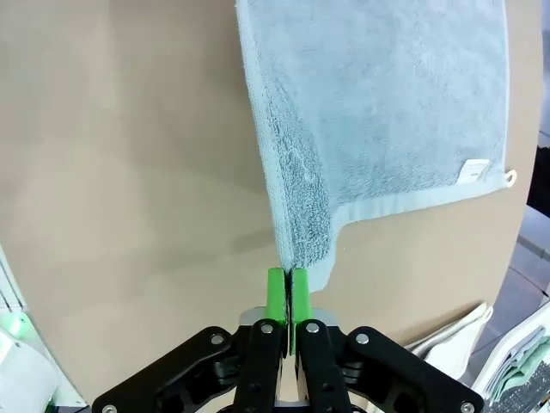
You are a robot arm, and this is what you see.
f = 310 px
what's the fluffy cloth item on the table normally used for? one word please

drying

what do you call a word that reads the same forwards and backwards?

a palindrome

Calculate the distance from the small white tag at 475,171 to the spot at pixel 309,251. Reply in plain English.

The distance from the small white tag at 475,171 to the spot at pixel 309,251 is 9.5 inches.

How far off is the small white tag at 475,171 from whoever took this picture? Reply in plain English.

The range from the camera to the small white tag at 475,171 is 11.0 inches.

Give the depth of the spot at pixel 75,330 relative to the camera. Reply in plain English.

From where the picture was taken, the spot at pixel 75,330 is about 9.2 inches away.

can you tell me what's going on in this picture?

a black gripper with green fingertips is at the corner of a light blue towel lying on a beige table.

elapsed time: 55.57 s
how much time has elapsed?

55.57 seconds have elapsed.

